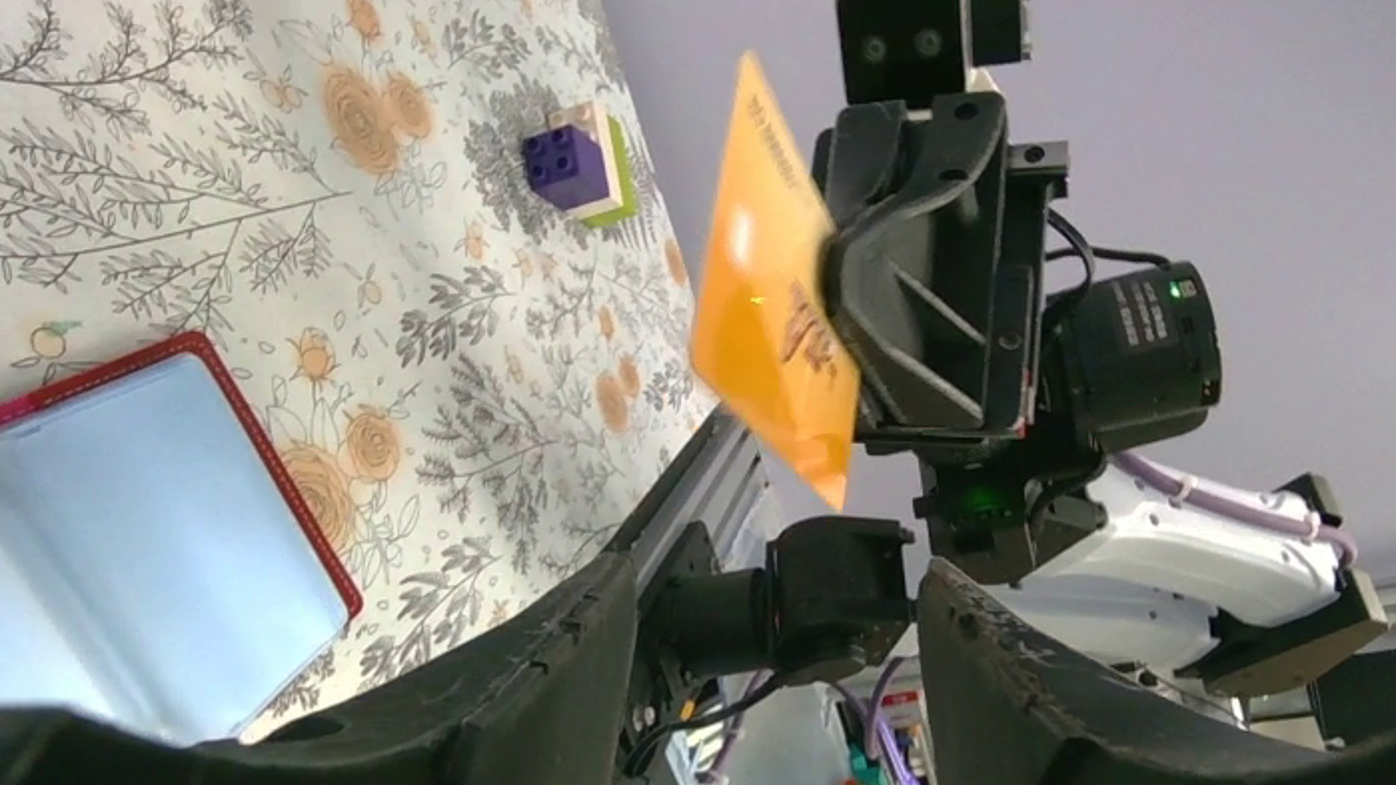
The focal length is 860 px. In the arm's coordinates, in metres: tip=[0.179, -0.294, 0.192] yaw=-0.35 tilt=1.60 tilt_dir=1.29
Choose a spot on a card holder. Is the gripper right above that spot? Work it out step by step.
Card holder: pixel (146, 588)
Where the gripper would land: (15, 734)
Gap right in the picture ~ 0.002 m
Gap up in the picture ~ 0.040 m
Picture right, in the arm's axes = (cos(yaw), sin(yaw)) = (cos(-0.35), sin(-0.35)) = (0.939, -0.343)
Picture up, in the arm's axes = (-sin(yaw), cos(yaw)) = (0.343, 0.939)
Move = gap right * picture right + gap up * picture up = 0.002 * (0.939, -0.343) + 0.040 * (0.343, 0.939) = (0.016, 0.037) m
New position = tip + move = (0.179, -0.294) + (0.016, 0.037) = (0.195, -0.257) m
Length of the move = sqrt(0.016**2 + 0.037**2) = 0.040 m
Lined up (within 0.02 m)? 0.040 >= 0.02, so no
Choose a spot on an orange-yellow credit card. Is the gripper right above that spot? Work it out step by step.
Orange-yellow credit card: pixel (769, 358)
Where the gripper would land: (15, 734)
Gap right in the picture ~ -0.024 m (measured parallel to the ground, though from here the point appears right of the landing spot)
Gap up in the picture ~ 0.027 m
Picture right, in the arm's axes = (cos(yaw), sin(yaw)) = (cos(-0.35), sin(-0.35)) = (0.939, -0.343)
Picture up, in the arm's axes = (-sin(yaw), cos(yaw)) = (0.343, 0.939)
Move = gap right * picture right + gap up * picture up = -0.024 * (0.939, -0.343) + 0.027 * (0.343, 0.939) = (-0.013, 0.034) m
New position = tip + move = (0.179, -0.294) + (-0.013, 0.034) = (0.166, -0.260) m
Length of the move = sqrt((-0.013)**2 + 0.034**2) = 0.036 m
Lined up (within 0.02 m)? 0.036 >= 0.02, so no
